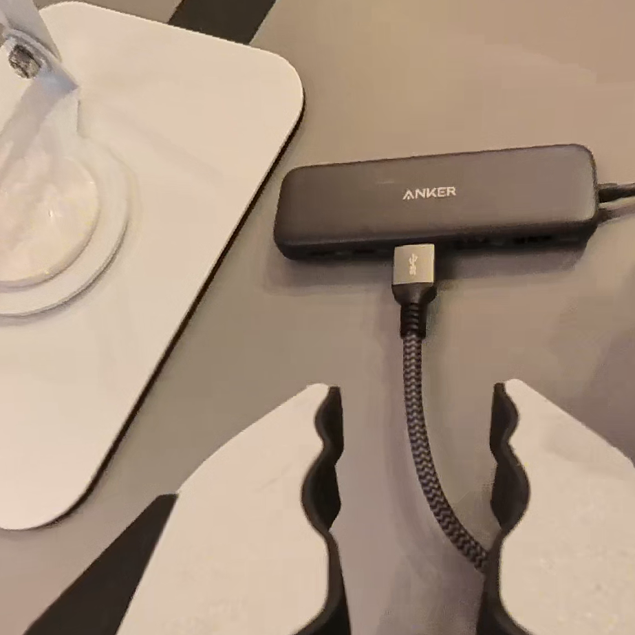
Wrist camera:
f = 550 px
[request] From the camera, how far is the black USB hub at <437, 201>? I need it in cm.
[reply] Roughly 21.3 cm
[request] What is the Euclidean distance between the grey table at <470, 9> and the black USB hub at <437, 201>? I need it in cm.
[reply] Roughly 10.5 cm
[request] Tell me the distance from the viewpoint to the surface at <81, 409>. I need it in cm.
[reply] Roughly 23.3 cm
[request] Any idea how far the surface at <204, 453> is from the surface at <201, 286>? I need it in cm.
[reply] Roughly 6.8 cm
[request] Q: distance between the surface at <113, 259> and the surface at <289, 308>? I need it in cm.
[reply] Roughly 8.1 cm
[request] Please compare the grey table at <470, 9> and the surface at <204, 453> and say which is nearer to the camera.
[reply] The surface at <204, 453>
